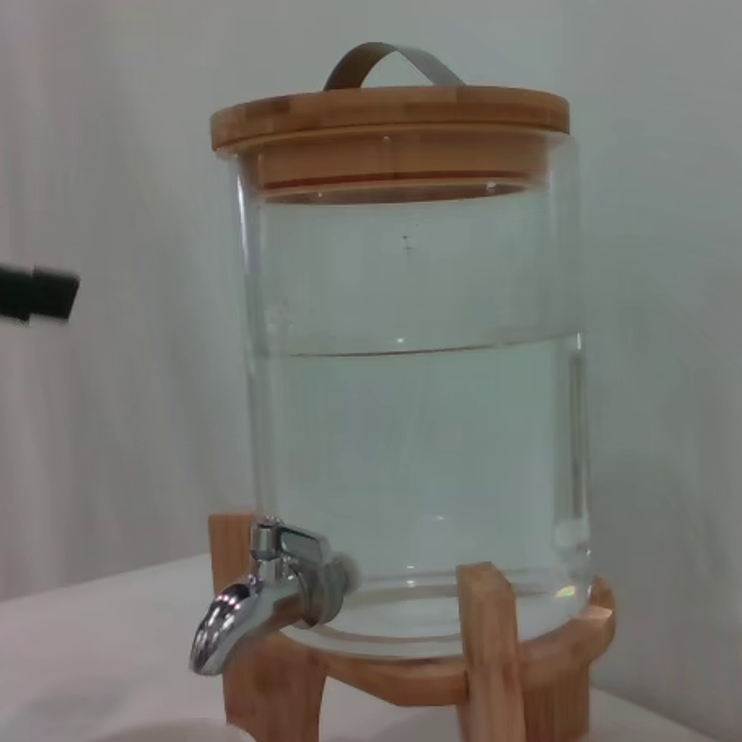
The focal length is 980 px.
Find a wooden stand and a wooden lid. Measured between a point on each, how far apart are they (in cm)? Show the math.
Wooden stand: at (516, 693), depth ≈ 36.7 cm
Wooden lid: at (241, 126), depth ≈ 38.5 cm
Difference in the image plane ≈ 24.0 cm
Depth difference = 38.5 − 36.7 = 1.8 cm
Total distance = √(difference in the image plane² + depth difference²) = √(24.0² + 1.8²) = 24.1 cm
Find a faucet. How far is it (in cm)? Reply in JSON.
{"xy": [295, 584], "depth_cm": 39.7}
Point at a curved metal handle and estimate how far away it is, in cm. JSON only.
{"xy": [357, 64], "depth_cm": 43.1}
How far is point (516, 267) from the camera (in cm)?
39.8
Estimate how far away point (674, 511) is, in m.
0.55
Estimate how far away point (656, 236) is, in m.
0.54
